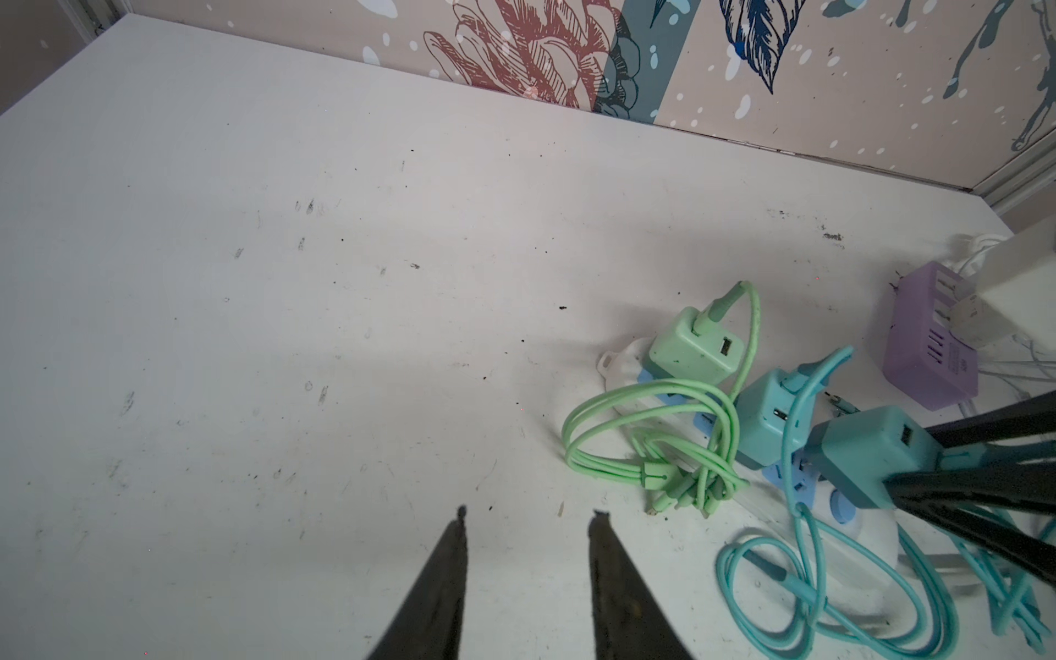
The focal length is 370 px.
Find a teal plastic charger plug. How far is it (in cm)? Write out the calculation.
Pixel: (870, 445)
Opposite edges: (836, 486), (907, 416)
Size in the image = √((907 − 836)² + (486 − 416)²) = 100 px
True size ≈ 4.8 cm
Depth = focal length × true size ÷ size in the image = 370 × 4.8 ÷ 100 = 17.8 cm
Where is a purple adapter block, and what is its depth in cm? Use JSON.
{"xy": [929, 365], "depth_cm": 30.4}
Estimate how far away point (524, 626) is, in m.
0.190
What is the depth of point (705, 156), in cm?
45.7
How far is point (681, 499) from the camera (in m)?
0.221
